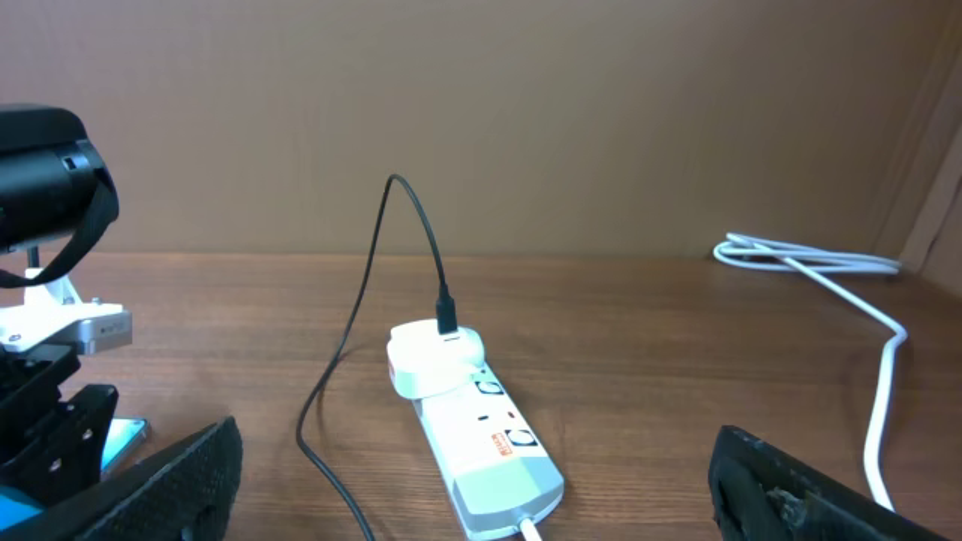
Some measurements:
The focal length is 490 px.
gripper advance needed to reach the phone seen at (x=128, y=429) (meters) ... 0.188
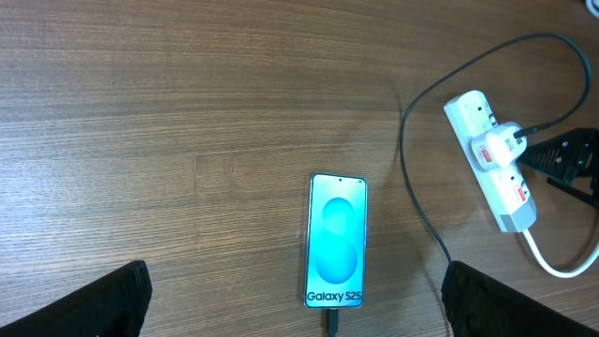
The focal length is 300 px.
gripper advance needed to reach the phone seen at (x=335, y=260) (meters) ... 0.187
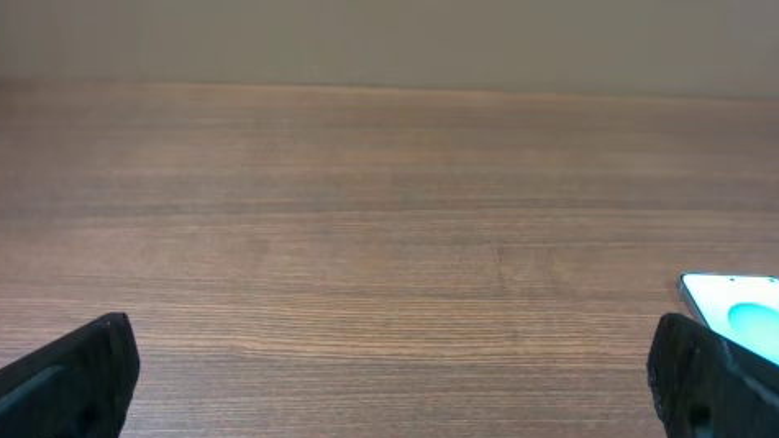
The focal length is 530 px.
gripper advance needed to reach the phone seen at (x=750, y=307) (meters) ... 0.184
